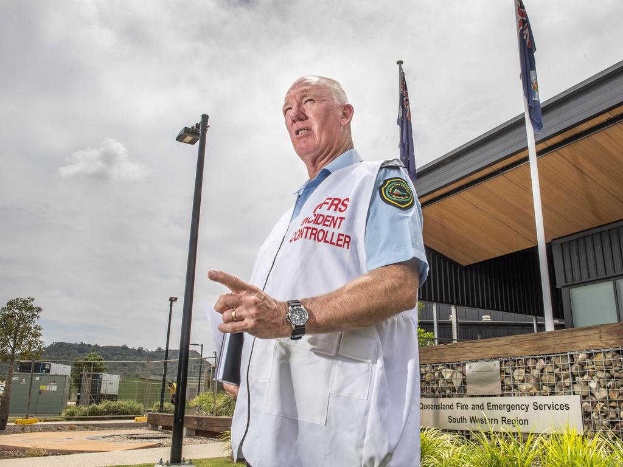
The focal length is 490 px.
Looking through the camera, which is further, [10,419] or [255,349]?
[10,419]

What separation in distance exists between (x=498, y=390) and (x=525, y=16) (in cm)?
721

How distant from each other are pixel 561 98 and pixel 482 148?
78.8 inches

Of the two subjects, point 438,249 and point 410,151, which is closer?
point 410,151

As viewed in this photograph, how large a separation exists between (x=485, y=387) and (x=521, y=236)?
8844mm

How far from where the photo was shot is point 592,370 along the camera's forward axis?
4.81m

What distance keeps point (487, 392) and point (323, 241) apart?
5366mm

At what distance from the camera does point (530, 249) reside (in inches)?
638

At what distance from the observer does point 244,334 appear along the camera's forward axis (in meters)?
1.41

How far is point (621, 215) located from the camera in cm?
1184

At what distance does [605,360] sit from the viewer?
4750mm

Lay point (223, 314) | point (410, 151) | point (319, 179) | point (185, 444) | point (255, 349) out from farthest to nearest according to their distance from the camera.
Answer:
point (410, 151)
point (185, 444)
point (319, 179)
point (255, 349)
point (223, 314)

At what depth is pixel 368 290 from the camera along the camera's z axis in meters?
1.01

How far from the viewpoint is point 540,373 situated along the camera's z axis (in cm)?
527

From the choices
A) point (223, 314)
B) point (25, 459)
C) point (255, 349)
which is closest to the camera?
point (223, 314)

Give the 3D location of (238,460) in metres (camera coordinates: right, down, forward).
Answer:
(-0.19, 0.59, 1.29)

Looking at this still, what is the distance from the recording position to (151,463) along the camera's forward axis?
6684 mm

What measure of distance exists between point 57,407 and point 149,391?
318cm

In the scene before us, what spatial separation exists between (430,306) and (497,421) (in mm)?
24664

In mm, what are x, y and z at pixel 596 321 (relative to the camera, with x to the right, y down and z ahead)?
(7145, 2204, 12398)

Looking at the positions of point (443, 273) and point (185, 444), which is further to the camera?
point (443, 273)

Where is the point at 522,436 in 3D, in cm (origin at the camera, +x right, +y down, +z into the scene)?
(221, 213, 517)

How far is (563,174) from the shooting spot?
10641 mm
